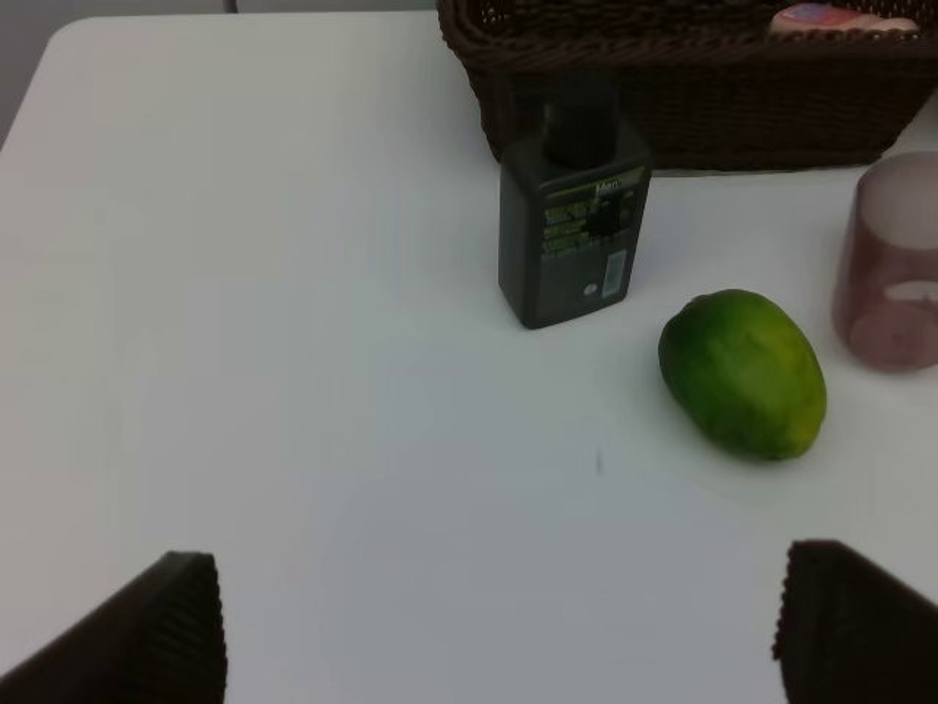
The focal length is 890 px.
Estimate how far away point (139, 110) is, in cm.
51.8
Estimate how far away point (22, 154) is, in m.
0.493
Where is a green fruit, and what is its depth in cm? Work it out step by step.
Pixel: (743, 374)
Opposite edges: (688, 302), (807, 451)
Size in the image = sqrt((807 - 688)**2 + (451 - 302)**2) = 191 px
Physical size ~ 7.2 cm
Depth = focal length * physical size / size in the image = 890 * 7.2 / 191 = 33.5 cm
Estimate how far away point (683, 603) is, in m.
0.318
